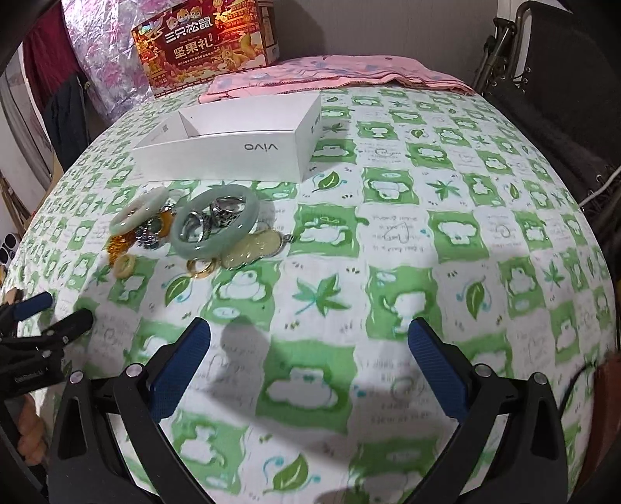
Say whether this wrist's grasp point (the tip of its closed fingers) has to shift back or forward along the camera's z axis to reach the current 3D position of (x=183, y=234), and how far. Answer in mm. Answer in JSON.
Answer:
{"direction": "forward", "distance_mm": 29}

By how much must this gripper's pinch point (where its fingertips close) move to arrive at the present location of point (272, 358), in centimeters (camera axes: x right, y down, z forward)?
(-2.0, 1.6, -1.8)

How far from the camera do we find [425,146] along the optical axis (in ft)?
0.674

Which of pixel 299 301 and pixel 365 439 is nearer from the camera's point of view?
pixel 365 439

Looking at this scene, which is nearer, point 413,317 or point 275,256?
point 413,317

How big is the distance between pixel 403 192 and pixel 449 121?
0.628 feet

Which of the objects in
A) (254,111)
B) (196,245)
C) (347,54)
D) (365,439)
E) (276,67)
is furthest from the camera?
(347,54)

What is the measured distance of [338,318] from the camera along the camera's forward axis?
0.396 ft

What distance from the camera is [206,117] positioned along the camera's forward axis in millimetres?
230

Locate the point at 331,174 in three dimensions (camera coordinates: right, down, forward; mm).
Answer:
(18, -64, 185)

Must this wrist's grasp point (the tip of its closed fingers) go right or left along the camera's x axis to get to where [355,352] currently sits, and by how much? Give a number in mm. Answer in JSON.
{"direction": "right", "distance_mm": 22}

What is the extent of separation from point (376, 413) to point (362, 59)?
2.340ft

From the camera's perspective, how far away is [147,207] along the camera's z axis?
154 millimetres

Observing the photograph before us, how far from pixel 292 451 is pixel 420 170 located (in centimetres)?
22.0

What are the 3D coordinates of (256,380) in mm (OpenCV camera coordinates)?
(-26, 62, 105)

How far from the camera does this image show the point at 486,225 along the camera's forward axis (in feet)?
0.478

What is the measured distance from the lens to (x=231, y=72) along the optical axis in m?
0.466

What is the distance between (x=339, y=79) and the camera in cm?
31.9

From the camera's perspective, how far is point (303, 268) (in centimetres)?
13.9

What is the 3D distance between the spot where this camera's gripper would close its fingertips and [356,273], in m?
0.037

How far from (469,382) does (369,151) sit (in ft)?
0.656

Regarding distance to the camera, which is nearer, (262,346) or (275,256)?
(262,346)

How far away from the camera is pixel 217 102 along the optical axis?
8.49 inches

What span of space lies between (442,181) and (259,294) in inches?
6.74

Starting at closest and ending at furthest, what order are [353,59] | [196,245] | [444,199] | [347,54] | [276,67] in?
[196,245], [444,199], [276,67], [353,59], [347,54]

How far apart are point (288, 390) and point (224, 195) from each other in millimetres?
143

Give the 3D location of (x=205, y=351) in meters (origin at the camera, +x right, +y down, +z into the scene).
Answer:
(-0.051, 0.047, 0.102)
